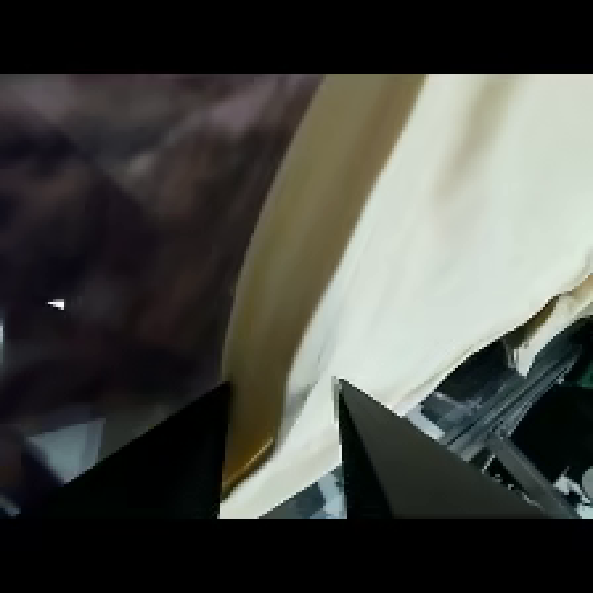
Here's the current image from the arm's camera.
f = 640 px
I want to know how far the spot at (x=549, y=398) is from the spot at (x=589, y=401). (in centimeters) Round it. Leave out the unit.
4

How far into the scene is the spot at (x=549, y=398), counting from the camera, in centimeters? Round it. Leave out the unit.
75

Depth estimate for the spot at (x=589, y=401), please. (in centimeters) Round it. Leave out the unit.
74

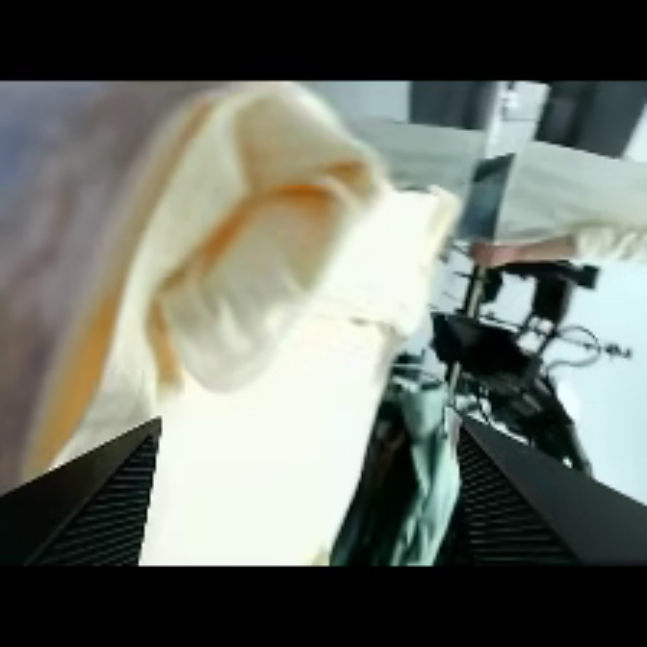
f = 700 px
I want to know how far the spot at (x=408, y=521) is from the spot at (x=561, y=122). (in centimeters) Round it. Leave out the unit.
250

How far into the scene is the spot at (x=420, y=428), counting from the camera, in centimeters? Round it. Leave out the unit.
99

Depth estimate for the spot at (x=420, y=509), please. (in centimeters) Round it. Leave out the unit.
101

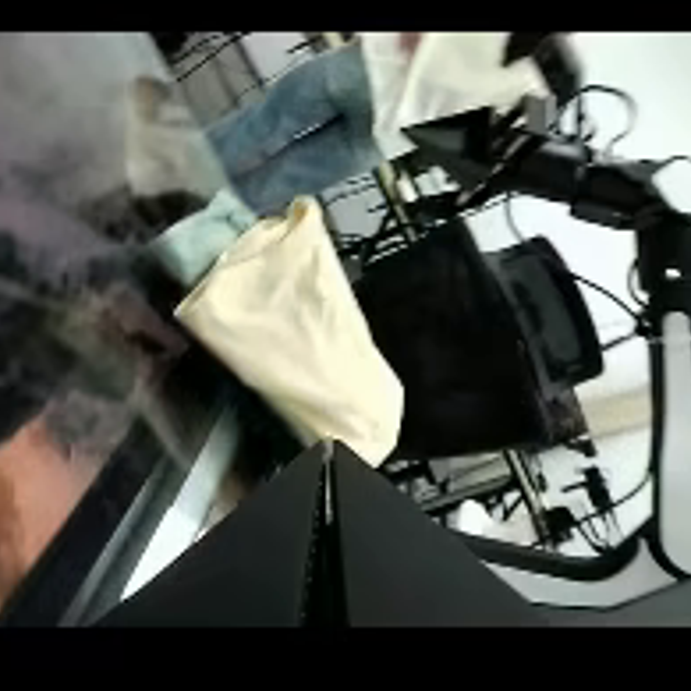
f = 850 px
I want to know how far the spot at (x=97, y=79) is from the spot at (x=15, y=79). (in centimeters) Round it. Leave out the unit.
18

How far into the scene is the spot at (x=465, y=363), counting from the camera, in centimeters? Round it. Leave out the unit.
175

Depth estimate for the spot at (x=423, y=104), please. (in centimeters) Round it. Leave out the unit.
244

